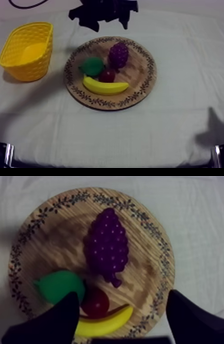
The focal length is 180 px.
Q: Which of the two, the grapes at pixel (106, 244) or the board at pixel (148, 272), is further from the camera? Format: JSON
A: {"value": "board"}
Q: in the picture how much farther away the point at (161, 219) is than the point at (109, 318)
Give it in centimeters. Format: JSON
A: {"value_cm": 4.7}
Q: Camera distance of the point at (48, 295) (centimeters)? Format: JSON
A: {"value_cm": 26.0}
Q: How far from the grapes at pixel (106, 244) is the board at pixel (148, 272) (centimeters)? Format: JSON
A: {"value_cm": 11.3}
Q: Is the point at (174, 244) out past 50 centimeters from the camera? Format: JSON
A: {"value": false}
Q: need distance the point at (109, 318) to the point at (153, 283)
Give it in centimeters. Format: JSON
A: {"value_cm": 11.3}
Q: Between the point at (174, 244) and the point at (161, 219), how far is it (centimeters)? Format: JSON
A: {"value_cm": 6.1}
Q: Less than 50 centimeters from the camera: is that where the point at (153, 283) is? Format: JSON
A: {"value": true}
